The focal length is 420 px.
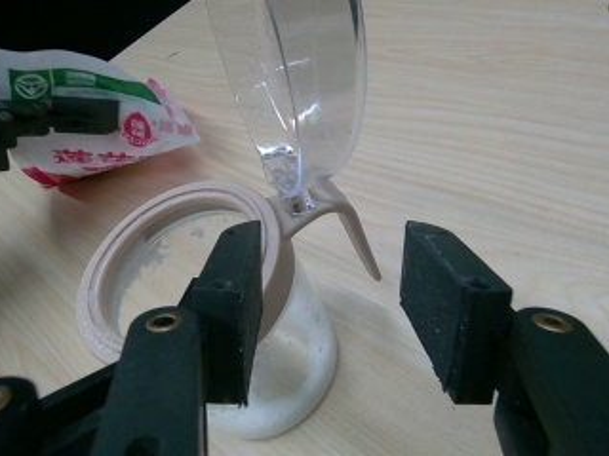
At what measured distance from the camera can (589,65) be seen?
28.3cm

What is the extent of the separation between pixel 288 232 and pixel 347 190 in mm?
133

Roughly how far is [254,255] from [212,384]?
0.03m

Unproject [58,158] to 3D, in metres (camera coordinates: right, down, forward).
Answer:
(-0.179, -0.051, 0.297)

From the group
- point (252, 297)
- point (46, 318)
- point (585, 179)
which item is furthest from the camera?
point (46, 318)

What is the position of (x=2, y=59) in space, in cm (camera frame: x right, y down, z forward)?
(-17.9, -10.0, 24.1)

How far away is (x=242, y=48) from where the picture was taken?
13.8 cm

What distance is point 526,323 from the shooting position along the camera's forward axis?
0.07m

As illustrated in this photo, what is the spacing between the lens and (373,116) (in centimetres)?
31.2

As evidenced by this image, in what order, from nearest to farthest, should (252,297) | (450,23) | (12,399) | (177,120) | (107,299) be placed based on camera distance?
(12,399) < (252,297) < (107,299) < (177,120) < (450,23)

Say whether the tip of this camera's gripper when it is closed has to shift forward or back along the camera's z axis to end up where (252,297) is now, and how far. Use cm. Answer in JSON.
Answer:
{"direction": "back", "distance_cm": 2.9}

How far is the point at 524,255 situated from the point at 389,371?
9.1 cm

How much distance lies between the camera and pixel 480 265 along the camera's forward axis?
0.262 feet

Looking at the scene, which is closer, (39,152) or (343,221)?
(343,221)

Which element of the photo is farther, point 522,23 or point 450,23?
point 450,23

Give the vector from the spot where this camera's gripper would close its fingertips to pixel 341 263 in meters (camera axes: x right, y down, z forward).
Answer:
(0.014, 0.014, 0.125)

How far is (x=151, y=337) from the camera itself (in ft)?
0.21

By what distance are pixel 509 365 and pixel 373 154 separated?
0.23 m

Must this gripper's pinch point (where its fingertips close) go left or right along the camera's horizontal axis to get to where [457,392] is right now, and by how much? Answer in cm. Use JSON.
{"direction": "right", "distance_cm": 2.2}

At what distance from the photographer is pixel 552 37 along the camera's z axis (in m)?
0.31

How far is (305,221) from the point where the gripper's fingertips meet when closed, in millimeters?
38

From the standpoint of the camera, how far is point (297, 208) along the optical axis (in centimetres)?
14.4

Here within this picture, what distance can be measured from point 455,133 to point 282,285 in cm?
19.3

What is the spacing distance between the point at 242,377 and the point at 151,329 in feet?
0.06

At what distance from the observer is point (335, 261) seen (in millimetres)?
239

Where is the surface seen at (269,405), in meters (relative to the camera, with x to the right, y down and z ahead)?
(-0.017, 0.084, 0.194)

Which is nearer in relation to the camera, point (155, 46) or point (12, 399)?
point (12, 399)
